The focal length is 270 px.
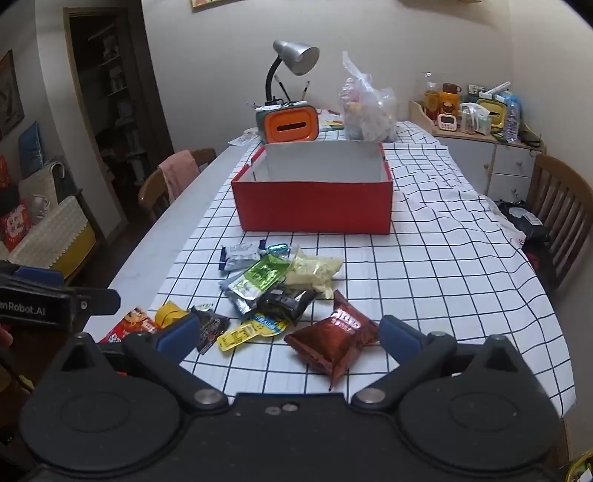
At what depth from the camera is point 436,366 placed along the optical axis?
6.9 centimetres

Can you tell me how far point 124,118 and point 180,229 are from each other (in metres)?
3.103

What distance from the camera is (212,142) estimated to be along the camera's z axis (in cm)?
133.7

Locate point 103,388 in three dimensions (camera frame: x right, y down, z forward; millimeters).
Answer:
(-46, 33, 50)

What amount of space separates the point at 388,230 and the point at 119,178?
3717 mm

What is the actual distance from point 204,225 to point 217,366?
34.0 centimetres

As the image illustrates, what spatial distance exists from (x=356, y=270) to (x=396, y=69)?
3.547 feet

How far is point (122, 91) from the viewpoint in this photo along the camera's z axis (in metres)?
2.429

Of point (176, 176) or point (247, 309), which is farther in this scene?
point (176, 176)

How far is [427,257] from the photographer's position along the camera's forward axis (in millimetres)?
415

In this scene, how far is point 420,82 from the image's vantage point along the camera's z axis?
3.121ft

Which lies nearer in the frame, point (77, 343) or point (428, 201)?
point (77, 343)

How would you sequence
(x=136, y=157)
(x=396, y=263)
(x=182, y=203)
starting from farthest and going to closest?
(x=136, y=157)
(x=182, y=203)
(x=396, y=263)

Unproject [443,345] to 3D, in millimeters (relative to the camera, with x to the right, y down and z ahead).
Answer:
(50, 30, 77)

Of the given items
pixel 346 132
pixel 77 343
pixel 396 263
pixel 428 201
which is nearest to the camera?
pixel 77 343

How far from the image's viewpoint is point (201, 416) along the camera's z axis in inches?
1.97

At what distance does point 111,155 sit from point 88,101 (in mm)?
836

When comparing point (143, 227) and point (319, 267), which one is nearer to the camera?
point (319, 267)

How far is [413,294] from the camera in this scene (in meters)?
0.361

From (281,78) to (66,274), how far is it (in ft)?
5.952

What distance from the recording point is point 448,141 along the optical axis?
0.858m

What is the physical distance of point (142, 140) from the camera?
264.5 cm

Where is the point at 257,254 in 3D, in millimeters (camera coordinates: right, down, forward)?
(-54, 3, 453)
